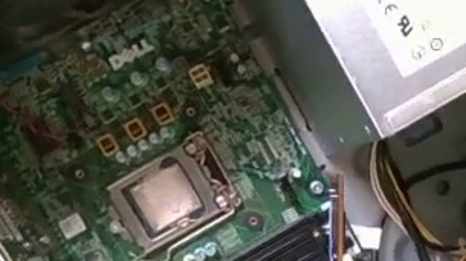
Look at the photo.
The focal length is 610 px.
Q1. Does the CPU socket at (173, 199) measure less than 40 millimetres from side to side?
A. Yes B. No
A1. B.

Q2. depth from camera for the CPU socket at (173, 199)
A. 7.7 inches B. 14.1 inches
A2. B.

